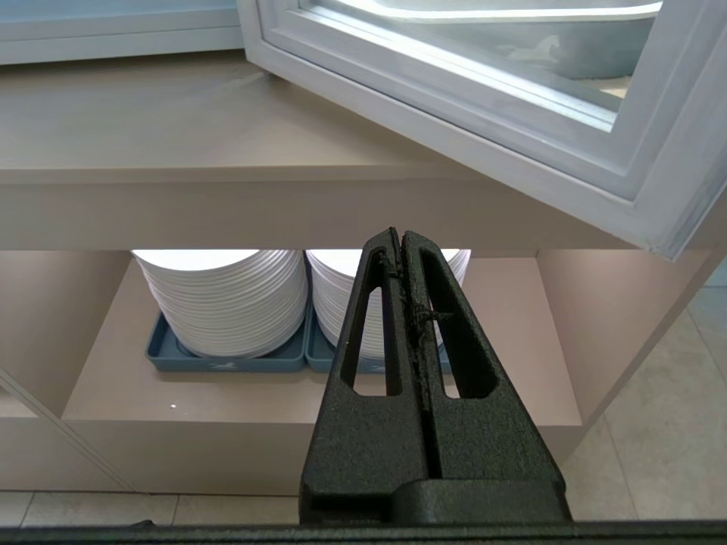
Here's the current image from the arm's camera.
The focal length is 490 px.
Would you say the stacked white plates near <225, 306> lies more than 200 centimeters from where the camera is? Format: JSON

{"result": false}

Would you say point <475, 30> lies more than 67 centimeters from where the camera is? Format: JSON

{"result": false}

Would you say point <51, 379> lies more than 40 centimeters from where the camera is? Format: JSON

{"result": true}

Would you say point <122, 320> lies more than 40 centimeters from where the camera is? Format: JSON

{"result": true}

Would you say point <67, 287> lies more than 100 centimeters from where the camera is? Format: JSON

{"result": false}

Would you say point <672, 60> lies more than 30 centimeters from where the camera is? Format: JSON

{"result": false}

